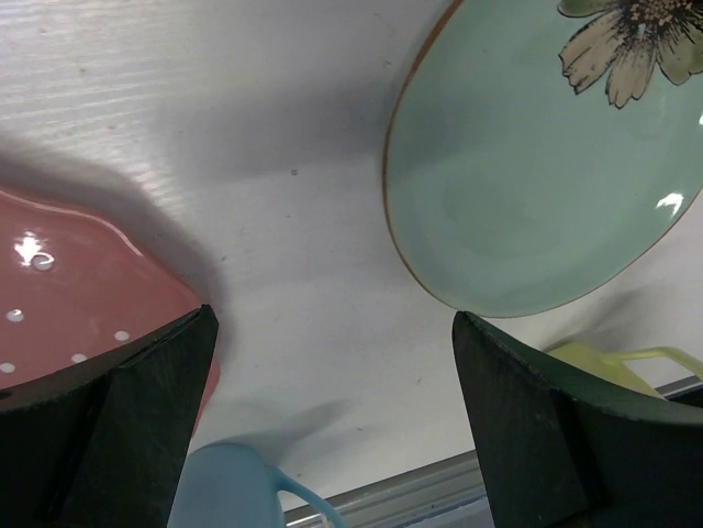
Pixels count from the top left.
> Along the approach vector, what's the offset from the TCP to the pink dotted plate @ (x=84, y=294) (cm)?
3.4cm.
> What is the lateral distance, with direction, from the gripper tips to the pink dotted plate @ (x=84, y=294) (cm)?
Left 11.9cm.
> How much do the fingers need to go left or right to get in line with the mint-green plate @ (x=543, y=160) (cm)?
Right 11.1cm.
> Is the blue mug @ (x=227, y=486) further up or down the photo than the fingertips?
Down.
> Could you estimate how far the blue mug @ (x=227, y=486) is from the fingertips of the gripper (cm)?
17.4cm.
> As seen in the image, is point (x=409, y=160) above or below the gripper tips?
Above.
